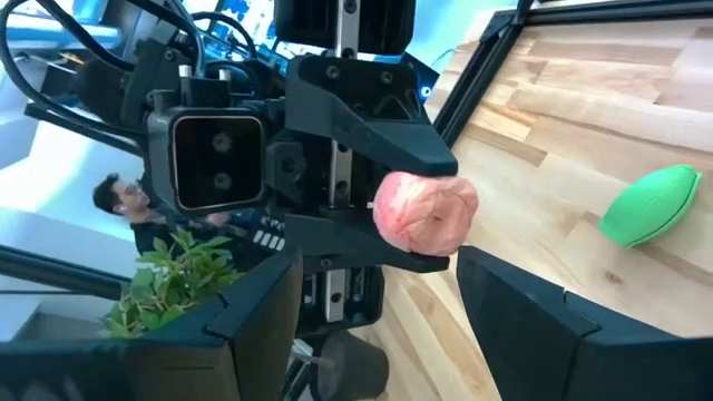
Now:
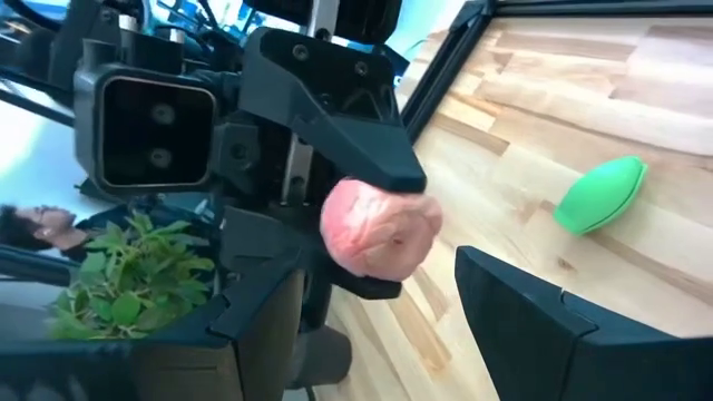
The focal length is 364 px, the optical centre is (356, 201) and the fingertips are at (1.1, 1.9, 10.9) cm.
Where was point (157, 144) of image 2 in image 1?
[219, 169]
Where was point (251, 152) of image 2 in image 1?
[298, 165]
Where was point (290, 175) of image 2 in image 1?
[335, 181]
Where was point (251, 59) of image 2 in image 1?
[291, 84]
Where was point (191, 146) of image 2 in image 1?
[246, 167]
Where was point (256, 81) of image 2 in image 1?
[298, 103]
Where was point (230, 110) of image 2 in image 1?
[277, 131]
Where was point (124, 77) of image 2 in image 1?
[188, 116]
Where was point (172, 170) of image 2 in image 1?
[233, 191]
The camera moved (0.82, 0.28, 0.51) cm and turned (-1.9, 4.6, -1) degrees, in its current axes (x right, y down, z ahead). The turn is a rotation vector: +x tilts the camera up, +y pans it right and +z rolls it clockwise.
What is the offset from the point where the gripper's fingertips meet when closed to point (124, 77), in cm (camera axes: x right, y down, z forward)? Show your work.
In image 1: (188, 116)
Lens distortion: small, but there's too little parallax to triangulate reliably
Estimated depth ≈ 13.6 cm
Right of the camera = (x - centre x) · depth / focal length = (124 - 356) · 13.6 / 364 = -8.7 cm
Down from the camera = (y - centre y) · depth / focal length = (77 - 201) · 13.6 / 364 = -4.6 cm
Offset = (right, down, depth) - fingertips = (-8.7, -4.6, 13.6) - (1.1, 1.9, 10.9) = (-9.8, -6.5, 2.7) cm
Between the fingers? no
